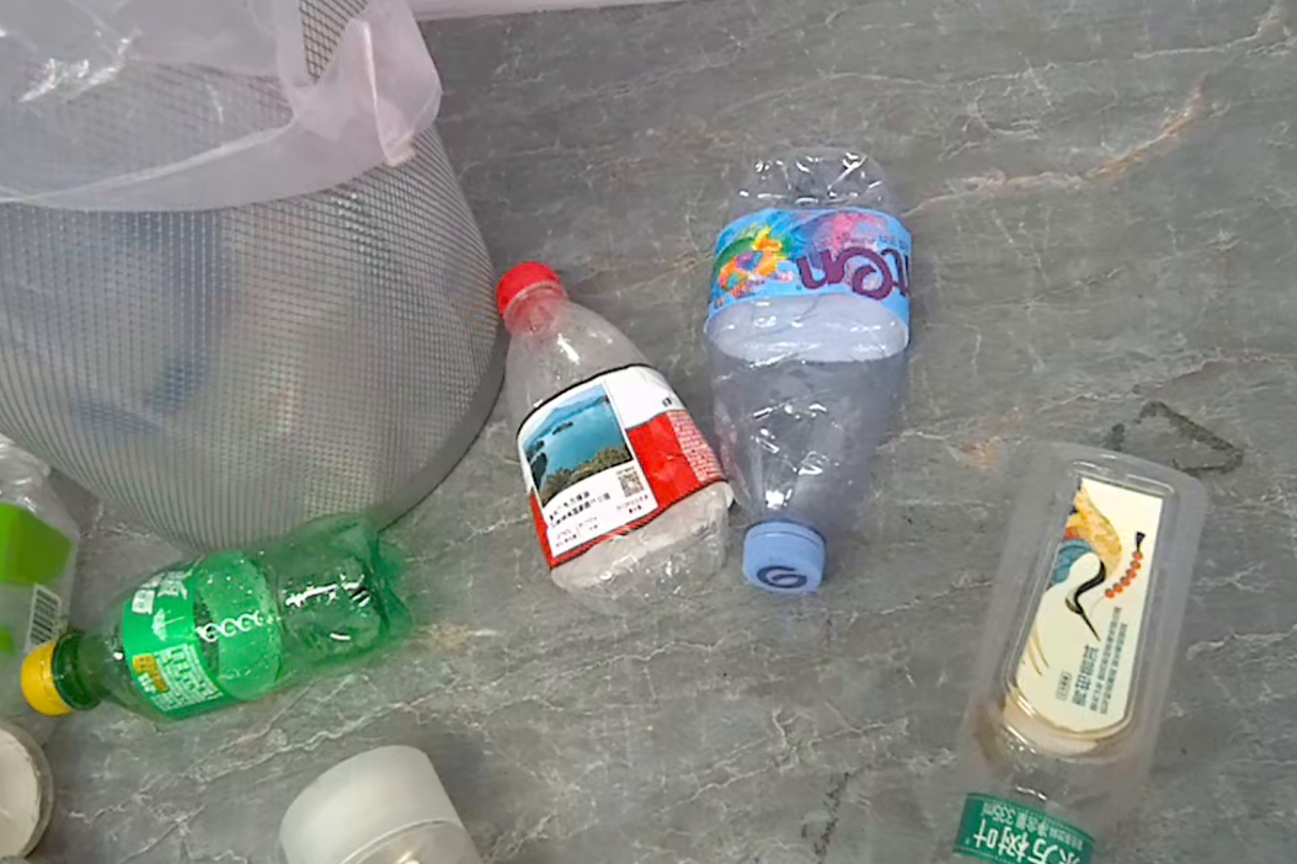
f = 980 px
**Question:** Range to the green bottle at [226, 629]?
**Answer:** 39.1 cm

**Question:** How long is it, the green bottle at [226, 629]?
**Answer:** 16.3 cm

